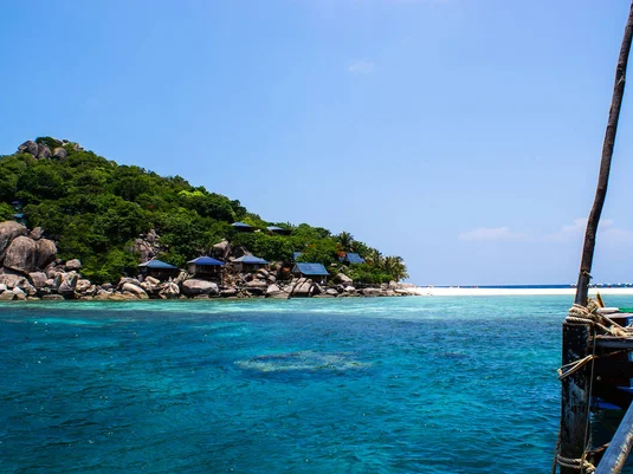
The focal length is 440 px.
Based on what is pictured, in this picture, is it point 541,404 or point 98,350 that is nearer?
point 541,404

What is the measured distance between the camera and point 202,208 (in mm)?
74378

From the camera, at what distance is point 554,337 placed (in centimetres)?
2524

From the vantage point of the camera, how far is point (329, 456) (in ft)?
27.3

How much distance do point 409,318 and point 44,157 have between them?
72.8 m

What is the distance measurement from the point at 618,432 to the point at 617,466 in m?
0.52

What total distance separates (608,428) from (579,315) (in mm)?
6348

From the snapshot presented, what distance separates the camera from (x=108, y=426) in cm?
955

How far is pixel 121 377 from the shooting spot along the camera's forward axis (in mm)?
13979

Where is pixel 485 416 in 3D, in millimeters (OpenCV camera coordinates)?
(4101, 4369, 10787)

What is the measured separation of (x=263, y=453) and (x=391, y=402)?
4605 mm

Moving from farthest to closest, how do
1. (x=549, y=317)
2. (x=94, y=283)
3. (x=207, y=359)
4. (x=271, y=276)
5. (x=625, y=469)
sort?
(x=271, y=276) → (x=94, y=283) → (x=549, y=317) → (x=207, y=359) → (x=625, y=469)

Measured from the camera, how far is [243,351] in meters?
19.3

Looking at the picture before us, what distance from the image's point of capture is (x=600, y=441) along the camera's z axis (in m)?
9.28

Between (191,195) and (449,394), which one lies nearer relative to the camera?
(449,394)

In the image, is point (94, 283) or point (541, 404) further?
point (94, 283)

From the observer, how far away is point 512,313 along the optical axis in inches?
1677

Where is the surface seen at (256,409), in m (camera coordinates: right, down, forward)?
(-1.53, 4.37, 11.02)

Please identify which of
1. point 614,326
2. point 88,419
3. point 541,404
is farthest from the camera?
point 541,404

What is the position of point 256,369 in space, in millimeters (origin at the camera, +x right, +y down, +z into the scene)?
(-2161, 4735, 15583)

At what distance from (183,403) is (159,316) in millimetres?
24526

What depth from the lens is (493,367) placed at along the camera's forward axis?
1667 cm

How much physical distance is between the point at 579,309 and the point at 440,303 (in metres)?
55.5
